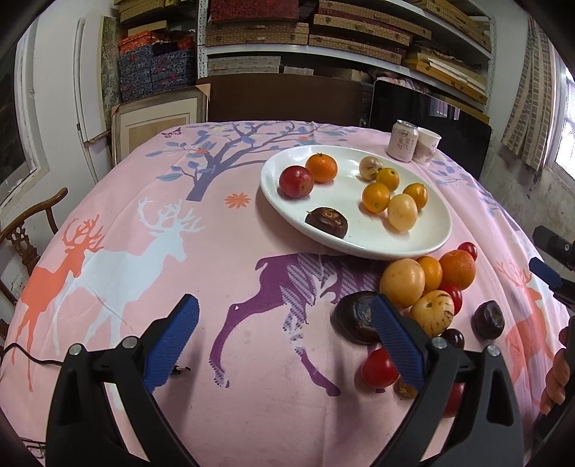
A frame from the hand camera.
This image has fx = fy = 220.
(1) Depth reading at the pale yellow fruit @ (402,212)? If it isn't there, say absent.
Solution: 21.7 cm
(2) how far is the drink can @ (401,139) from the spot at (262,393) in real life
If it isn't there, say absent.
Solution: 51.5 cm
